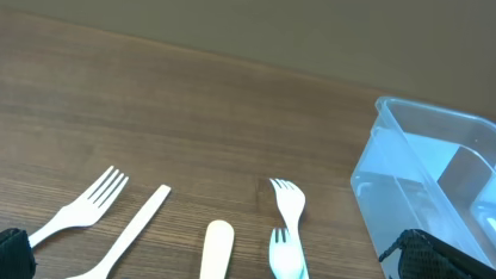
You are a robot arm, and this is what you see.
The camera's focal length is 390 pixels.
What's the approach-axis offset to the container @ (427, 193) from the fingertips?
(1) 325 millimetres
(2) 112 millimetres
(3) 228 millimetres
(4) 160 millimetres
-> 4
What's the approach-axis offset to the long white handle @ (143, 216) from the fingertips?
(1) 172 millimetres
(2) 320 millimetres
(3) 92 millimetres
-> 1
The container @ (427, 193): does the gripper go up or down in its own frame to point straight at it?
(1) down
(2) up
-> 1
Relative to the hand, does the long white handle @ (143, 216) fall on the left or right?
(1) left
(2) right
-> 1
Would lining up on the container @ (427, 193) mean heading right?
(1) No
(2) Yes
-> 2
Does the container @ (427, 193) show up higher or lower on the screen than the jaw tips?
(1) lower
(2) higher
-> 2
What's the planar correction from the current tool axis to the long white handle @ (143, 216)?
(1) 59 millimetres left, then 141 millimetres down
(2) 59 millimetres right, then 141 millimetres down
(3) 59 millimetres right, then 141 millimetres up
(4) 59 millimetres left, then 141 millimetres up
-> 1
